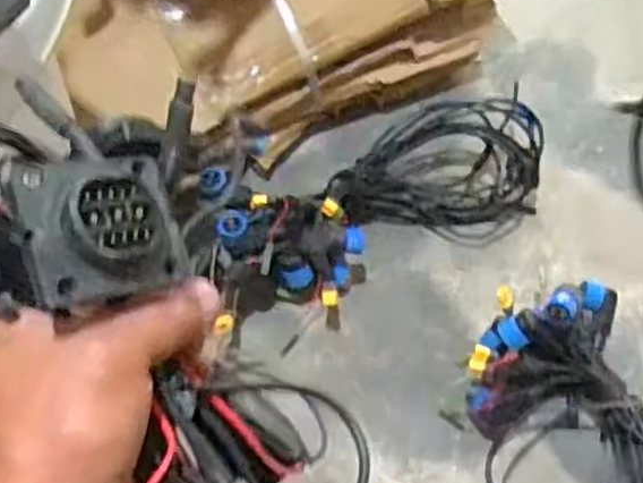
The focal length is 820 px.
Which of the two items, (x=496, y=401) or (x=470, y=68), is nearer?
(x=496, y=401)

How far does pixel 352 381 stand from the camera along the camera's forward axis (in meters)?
0.876

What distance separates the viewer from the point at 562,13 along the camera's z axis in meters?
1.146

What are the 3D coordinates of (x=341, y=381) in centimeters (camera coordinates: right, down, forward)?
(2.1, 14.9, 87.5)

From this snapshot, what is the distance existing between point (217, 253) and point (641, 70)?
2.105 ft

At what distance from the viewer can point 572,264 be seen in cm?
95.0

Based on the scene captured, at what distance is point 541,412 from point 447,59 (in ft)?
1.534

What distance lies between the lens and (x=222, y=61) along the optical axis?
938 millimetres

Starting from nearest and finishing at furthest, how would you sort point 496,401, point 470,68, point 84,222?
1. point 84,222
2. point 496,401
3. point 470,68

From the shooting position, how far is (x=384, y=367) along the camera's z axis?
0.889 m

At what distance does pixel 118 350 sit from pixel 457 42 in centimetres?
86.1

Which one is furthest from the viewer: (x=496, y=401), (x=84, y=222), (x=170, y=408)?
(x=496, y=401)

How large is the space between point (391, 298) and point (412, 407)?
13.0cm

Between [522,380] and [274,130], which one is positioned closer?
[522,380]

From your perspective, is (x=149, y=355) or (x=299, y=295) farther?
(x=299, y=295)

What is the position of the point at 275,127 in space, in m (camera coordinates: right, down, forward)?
(-0.055, -0.138, 0.989)

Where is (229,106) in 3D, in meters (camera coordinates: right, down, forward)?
(-0.106, -0.155, 0.940)

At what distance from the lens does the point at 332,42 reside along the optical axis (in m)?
0.980

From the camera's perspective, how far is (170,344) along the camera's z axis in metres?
0.303

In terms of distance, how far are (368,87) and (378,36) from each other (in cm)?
6.6

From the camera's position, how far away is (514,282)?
36.78 inches

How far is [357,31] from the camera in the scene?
3.220ft

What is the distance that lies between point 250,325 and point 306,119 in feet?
0.875
